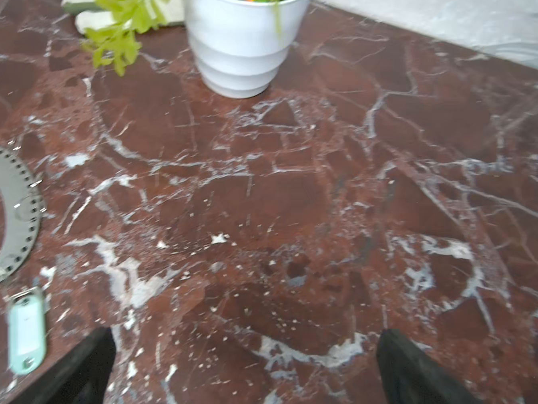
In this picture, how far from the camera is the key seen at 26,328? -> ~19.7 centimetres
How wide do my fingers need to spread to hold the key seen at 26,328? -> ~2.6 centimetres
